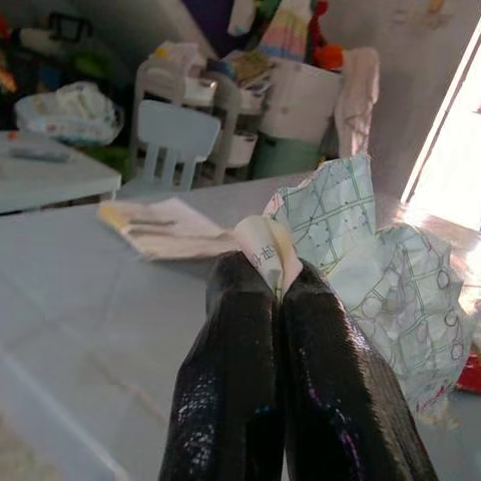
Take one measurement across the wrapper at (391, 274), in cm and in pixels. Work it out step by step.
Actual size ≈ 8.5 cm
Edges: (315, 172), (461, 369)
Size in the image = √((461 - 315)² + (369 - 172)²) = 245 px
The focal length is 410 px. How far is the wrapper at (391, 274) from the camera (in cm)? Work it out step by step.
Distance from the camera = focal length · actual size / size in the image = 410 · 8.5 / 245 = 14.2 cm
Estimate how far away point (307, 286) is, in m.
0.078
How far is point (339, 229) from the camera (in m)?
0.130
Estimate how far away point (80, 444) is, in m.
0.184
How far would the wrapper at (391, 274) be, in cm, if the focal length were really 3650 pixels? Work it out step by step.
Distance from the camera = focal length · actual size / size in the image = 3650 · 8.5 / 245 = 126.6 cm
